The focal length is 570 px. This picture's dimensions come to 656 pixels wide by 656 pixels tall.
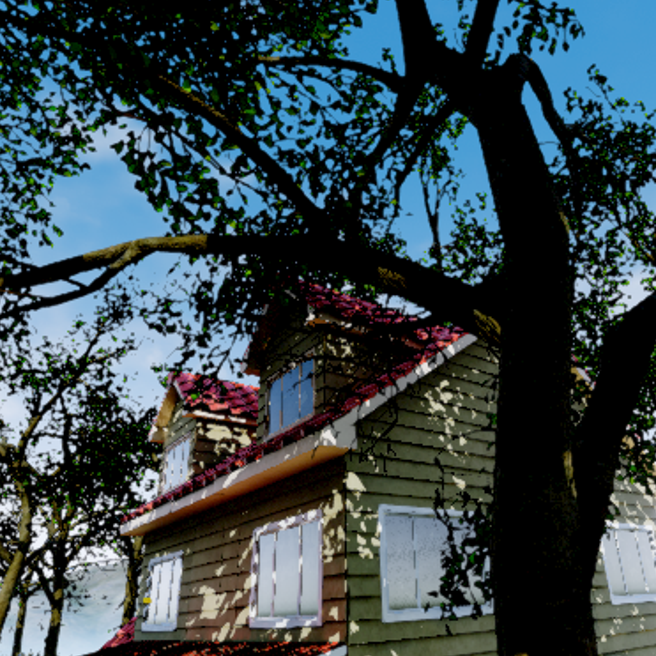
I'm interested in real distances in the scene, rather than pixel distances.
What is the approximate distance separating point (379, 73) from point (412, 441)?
4.81 metres

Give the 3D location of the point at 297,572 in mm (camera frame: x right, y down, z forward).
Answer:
(-372, 3334, 7624)

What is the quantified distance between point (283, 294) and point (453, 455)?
12.1ft

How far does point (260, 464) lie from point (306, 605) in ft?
6.54

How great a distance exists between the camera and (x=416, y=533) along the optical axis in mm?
7464

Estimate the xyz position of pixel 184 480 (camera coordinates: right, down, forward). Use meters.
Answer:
(-2.90, 3.21, 12.11)

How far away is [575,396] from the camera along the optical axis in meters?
5.07

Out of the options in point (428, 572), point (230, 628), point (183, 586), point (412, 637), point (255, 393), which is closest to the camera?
point (412, 637)

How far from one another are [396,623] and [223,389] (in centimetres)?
441

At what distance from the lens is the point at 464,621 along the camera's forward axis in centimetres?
724

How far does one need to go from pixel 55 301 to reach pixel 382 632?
506 centimetres

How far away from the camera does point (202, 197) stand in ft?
31.1

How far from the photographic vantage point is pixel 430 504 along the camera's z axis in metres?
7.72

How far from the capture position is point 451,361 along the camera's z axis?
911 cm

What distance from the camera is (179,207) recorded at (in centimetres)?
867

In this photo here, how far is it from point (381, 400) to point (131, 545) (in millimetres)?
20487

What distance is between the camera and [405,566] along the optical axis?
7.16 meters

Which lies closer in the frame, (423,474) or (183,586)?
(423,474)

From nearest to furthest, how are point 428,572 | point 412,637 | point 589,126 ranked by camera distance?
point 412,637 → point 428,572 → point 589,126

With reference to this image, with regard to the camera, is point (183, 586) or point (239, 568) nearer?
point (239, 568)

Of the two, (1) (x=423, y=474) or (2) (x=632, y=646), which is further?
(2) (x=632, y=646)

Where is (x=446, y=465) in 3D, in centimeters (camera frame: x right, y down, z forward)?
(179, 208, 818)

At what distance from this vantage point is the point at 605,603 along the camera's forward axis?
29.2ft
